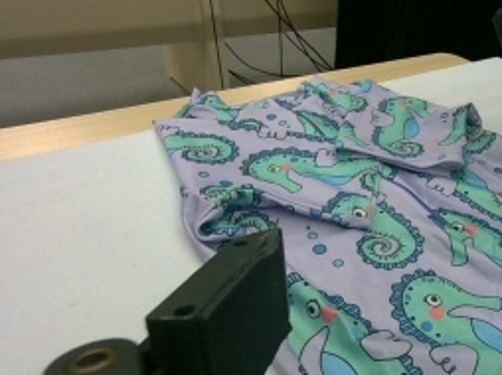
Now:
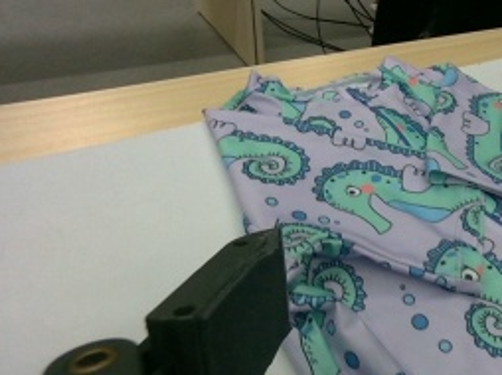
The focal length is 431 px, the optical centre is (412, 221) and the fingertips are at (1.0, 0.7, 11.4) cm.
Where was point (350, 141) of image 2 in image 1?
[273, 133]
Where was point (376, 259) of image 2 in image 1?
[282, 203]
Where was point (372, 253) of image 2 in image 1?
[279, 199]
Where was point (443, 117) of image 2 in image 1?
[355, 114]
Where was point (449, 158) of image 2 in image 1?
[355, 140]
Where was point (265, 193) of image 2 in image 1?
[199, 169]
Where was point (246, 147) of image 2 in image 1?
[186, 141]
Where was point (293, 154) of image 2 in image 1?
[225, 145]
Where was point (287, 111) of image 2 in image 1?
[222, 116]
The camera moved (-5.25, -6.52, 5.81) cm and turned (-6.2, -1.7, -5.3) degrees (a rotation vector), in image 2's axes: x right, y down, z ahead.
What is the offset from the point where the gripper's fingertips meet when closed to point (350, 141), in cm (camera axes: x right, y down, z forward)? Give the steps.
Same point in image 1: (273, 133)
Lens distortion: small
Corrected for the turn = (273, 133) rotated by (6.2, 1.7, 5.3) degrees = (294, 72)
Disparity in y = 72 - 141 = -69 px
Pixels from centre = 72 - 221 = -149 px
Depth = (focal length * move down - pixels from centre * move ahead) / disparity = (431 * (-6.52) - (-149) * 5.81) / (-69) = (-2810.12 - (-865.69)) / (-69) = -1944.43 / (-69) = 28.2 cm
Right of the camera = (x - centre x) * depth / focal length = (350 - 412) * 28.2 / 431 = -4.1 cm
Down from the camera = (y - centre y) * depth / focal length = (141 - 221) * 28.2 / 431 = -5.2 cm
Offset = (right, down, depth) - fingertips = (-4.1, -5.2, 28.2) - (1.0, 0.7, 11.4) = (-5.1, -5.9, 16.8) cm
Between the fingers? no
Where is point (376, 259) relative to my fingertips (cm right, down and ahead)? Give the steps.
Same point in image 1: (282, 203)
Lens distortion: small
Corrected for the turn = (282, 203) rotated by (6.2, 1.7, 5.3) degrees = (299, 145)
Disparity in y = 145 - 259 = -114 px
Pixels from centre = 145 - 221 = -76 px
Depth = (focal length * move down - pixels from centre * move ahead) / disparity = (431 * (-6.52) - (-76) * 5.81) / (-114) = (-2810.12 - (-441.56)) / (-114) = -2368.56 / (-114) = 20.8 cm
Right of the camera = (x - centre x) * depth / focal length = (376 - 412) * 20.8 / 431 = -1.7 cm
Down from the camera = (y - centre y) * depth / focal length = (259 - 221) * 20.8 / 431 = 1.8 cm
Offset = (right, down, depth) - fingertips = (-1.7, 1.8, 20.8) - (1.0, 0.7, 11.4) = (-2.7, 1.1, 9.4) cm
Between the fingers? no
